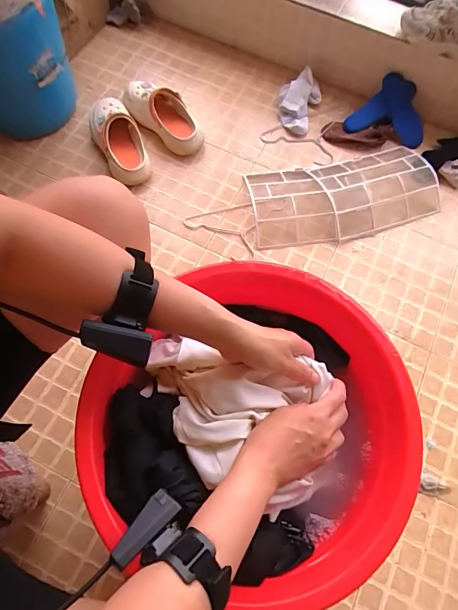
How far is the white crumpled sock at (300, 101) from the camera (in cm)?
111.1
